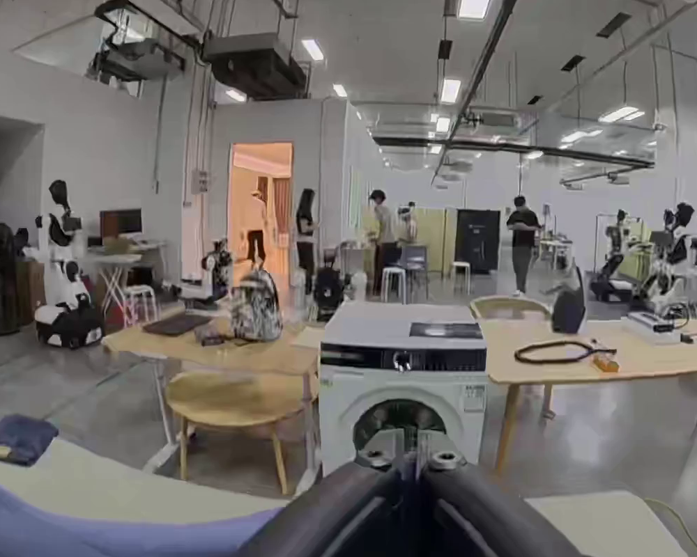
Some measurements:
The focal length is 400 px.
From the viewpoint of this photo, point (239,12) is 611 centimetres away.
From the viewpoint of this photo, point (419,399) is 134 centimetres away.
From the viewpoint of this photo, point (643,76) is 532 centimetres away.
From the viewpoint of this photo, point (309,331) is 180 centimetres away.
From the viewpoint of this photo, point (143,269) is 540 centimetres away.
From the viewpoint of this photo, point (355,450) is 143 centimetres away.
